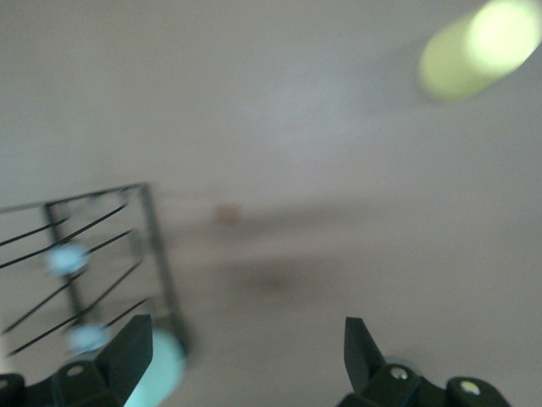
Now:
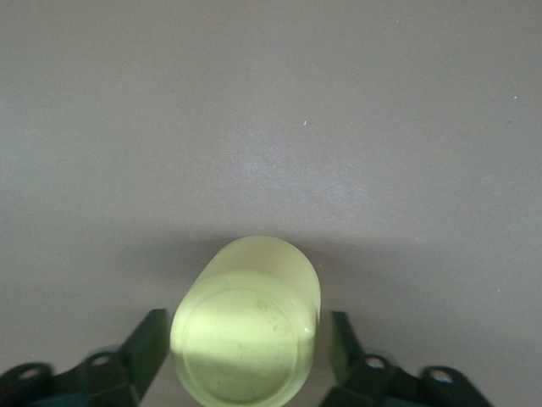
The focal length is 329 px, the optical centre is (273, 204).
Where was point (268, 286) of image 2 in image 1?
out of view
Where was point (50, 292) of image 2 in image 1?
[336, 95]
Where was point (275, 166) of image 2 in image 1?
out of view
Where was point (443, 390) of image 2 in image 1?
on the gripper
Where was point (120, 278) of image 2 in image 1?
[376, 72]
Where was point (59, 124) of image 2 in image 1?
out of view
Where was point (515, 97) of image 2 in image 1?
out of view
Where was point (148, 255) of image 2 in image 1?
[389, 53]
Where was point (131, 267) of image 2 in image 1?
[381, 63]
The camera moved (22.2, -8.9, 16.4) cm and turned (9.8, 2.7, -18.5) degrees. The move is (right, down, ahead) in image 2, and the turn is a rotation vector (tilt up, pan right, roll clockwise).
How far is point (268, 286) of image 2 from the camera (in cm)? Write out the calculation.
Same point in image 1: out of view, so can't triangulate
Depth ≈ 12.5 cm
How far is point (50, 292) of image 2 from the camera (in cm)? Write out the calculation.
Same point in image 1: (336, 95)
Lens distortion: small
Corrected for the turn = (336, 95) rotated by (-9.8, -2.7, 18.5) degrees = (339, 176)
Shift in x = 339 - 50 = 289 px
Pixels from centre = 339 - 273 = 66 px
Depth = (focal length * move right - pixels from centre * move ahead) / shift = (329 * 22.2 - 66 * 16.4) / 289 = (7303.8 - 1082.4) / 289 = 6221.4 / 289 = 21.5 cm
